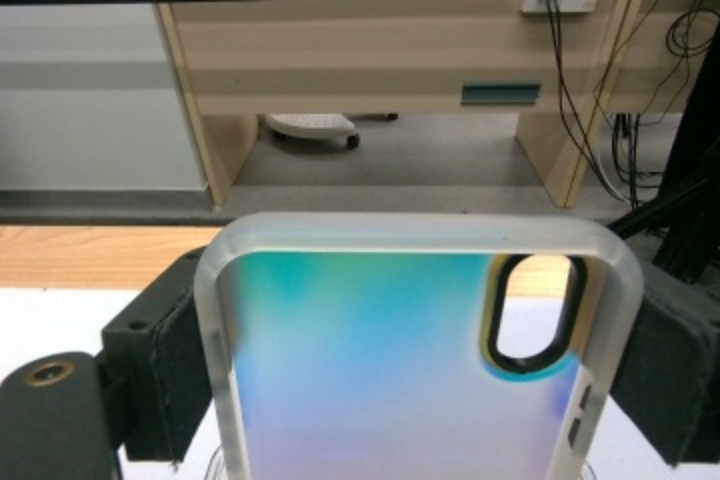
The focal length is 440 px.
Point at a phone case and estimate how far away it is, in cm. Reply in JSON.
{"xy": [369, 385], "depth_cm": 7.9}
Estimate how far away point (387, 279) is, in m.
0.068
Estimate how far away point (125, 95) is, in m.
1.260
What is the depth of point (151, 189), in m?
1.459
